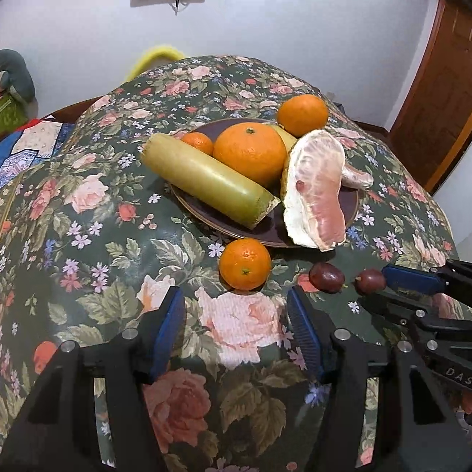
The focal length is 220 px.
To set a block down between the peeled pinkish pomelo segment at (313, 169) and the long pale yellow-green gourd-like fruit at (182, 164) in the image, which side of the long pale yellow-green gourd-like fruit at (182, 164) should it go on, right or left?
Answer:
right
If the image were spun a whole turn in its own plane, would the peeled pinkish pomelo segment lie to the right or left of the long pale yellow-green gourd-like fruit at (182, 164)?
Answer:
right
